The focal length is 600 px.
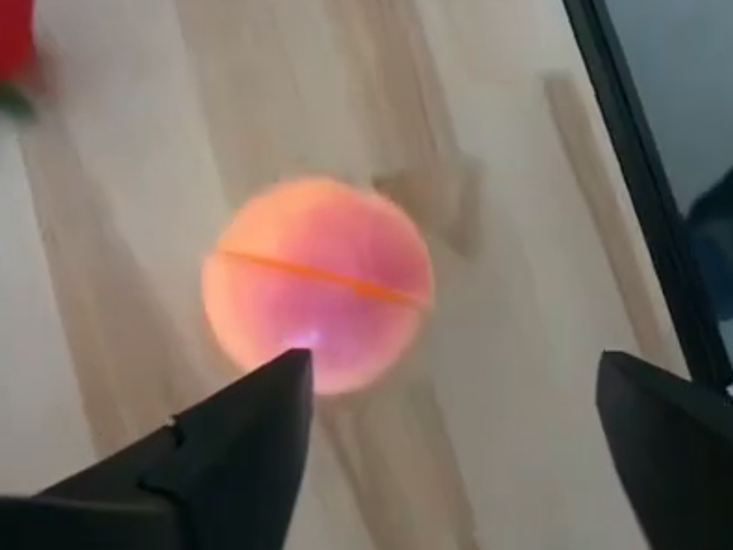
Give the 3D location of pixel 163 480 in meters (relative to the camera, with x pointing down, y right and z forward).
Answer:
(0.021, -0.020, 0.062)

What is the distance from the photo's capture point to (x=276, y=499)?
87 millimetres

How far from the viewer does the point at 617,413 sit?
0.317ft

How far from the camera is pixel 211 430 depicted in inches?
2.91

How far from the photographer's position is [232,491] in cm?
7.1

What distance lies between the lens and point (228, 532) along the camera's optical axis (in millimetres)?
71

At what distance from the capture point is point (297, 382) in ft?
0.308

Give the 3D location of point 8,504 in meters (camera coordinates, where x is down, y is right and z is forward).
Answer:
(0.014, -0.022, 0.038)

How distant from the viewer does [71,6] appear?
17.5 cm

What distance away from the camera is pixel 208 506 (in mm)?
65
